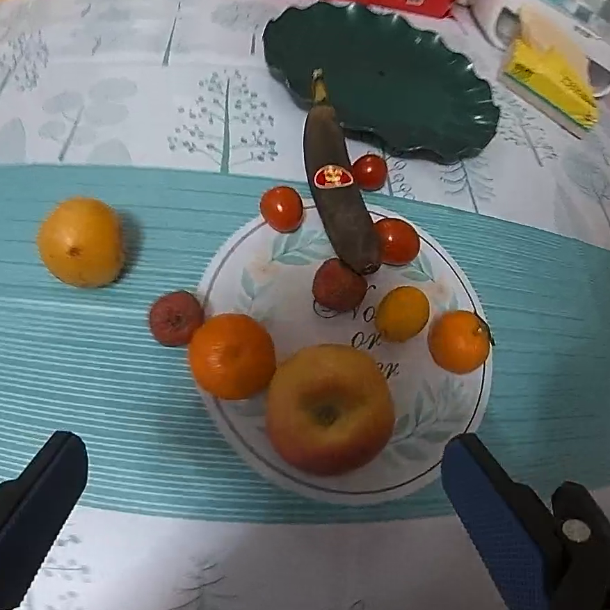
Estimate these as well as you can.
[request] which is deeper the large orange or the empty dark green leaf-shaped plate located at (382, 81)
A. the empty dark green leaf-shaped plate B. the large orange
[reply] A
[request] distance the lychee located at (336, 285) and the large orange located at (80, 241)
A. 7.6 cm B. 14.8 cm
[reply] B
[request] Which is the more distant of the white leaf-patterned plate located at (435, 436) and the red-yellow apple?
A. the white leaf-patterned plate B. the red-yellow apple
[reply] A
[request] Of the yellow tissue pack and the lychee, which one is farther from the camera?
A. the lychee B. the yellow tissue pack
[reply] B
